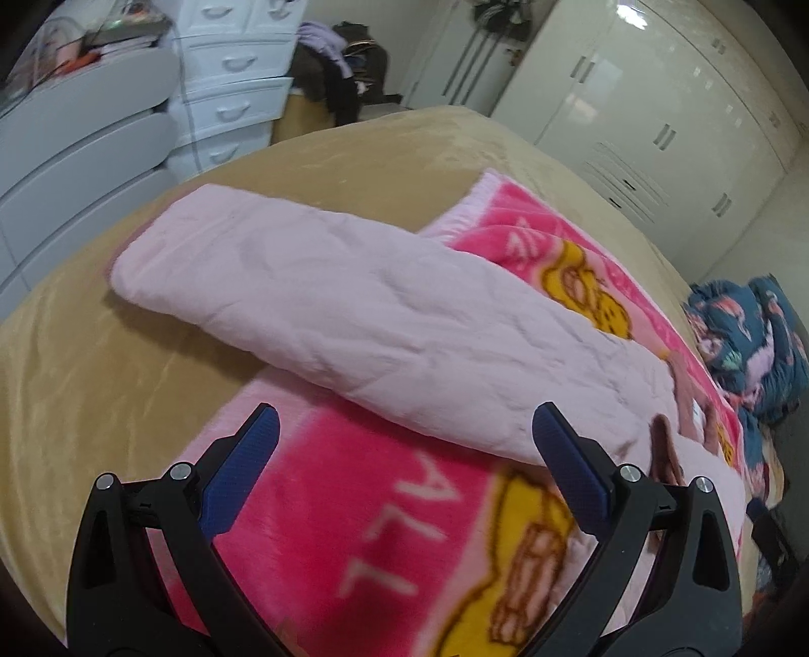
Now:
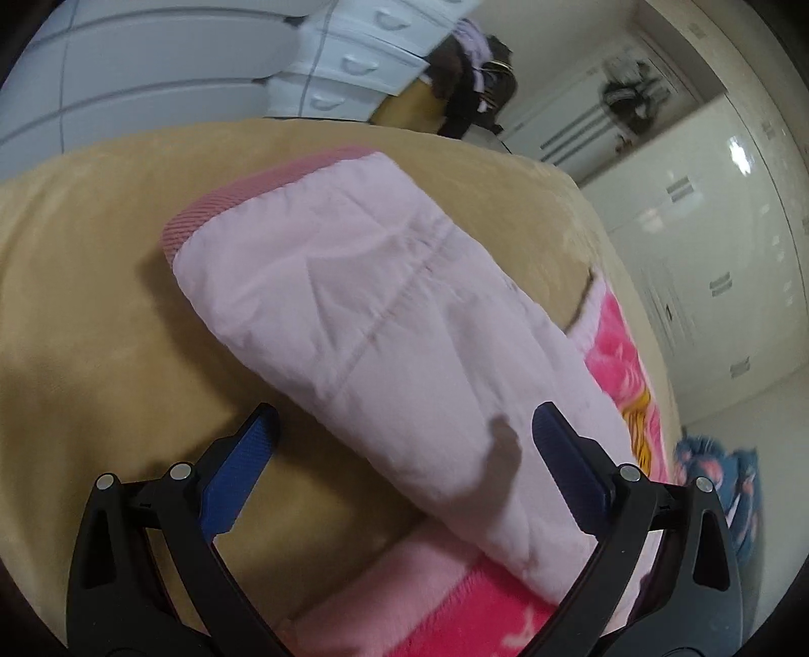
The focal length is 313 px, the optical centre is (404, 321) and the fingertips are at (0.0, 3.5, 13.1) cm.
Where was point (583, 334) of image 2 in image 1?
[448, 221]
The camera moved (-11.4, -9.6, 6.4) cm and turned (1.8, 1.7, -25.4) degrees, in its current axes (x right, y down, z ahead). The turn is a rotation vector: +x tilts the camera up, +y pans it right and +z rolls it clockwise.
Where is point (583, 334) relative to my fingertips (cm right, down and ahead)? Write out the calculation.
In image 1: (448, 221)
Lens distortion: too large to triangulate
Estimated depth ~ 30.9 cm
Right of the camera ~ 20.1 cm
Down from the camera ~ 1.4 cm
Offset = (right, down, depth) - fingertips = (20.1, 1.4, 30.9) - (0.0, 3.5, 13.1) = (20.1, -2.1, 17.8) cm
Would the fingertips close on that exact spot? no
